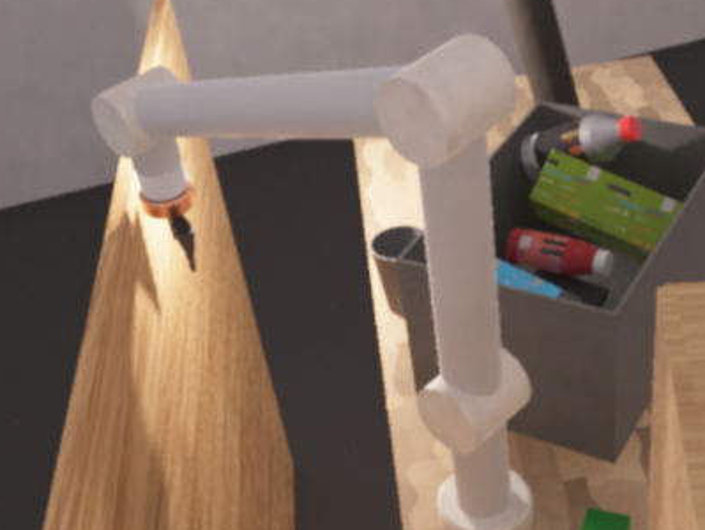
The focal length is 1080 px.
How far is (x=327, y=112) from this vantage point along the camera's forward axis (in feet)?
3.106

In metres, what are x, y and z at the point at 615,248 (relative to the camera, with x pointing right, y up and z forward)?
(0.335, 0.021, 1.373)

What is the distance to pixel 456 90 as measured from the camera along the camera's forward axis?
2.730ft

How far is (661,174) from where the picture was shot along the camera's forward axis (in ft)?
4.633

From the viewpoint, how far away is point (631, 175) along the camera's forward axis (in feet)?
4.721

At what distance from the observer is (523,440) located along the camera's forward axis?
1.263m

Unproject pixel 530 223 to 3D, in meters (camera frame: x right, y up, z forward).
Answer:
(0.251, 0.058, 1.522)

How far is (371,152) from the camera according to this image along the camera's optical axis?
72.74 inches

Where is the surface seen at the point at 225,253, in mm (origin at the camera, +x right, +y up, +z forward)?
(-239, 21, 2038)

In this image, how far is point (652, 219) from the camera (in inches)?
50.90

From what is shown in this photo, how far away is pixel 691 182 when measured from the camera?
1.395 metres

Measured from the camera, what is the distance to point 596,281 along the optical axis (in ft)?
4.644
